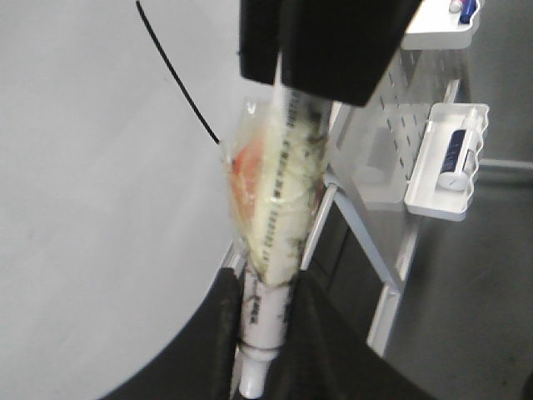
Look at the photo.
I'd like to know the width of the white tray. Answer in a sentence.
My estimate is 9 centimeters.
